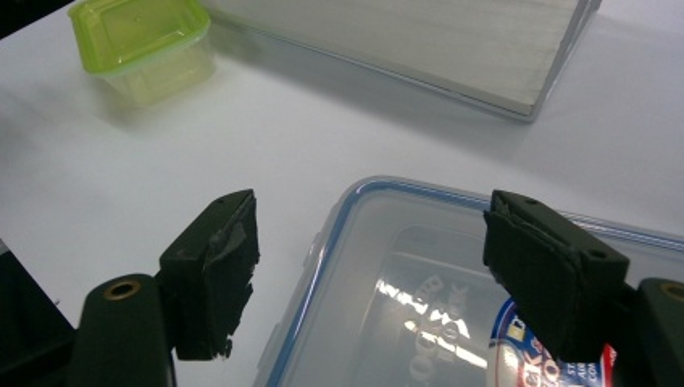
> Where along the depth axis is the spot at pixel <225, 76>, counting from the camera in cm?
33.3 cm
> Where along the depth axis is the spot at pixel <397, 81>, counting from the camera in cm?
29.7 cm
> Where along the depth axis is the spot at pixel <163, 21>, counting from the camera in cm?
34.8 cm
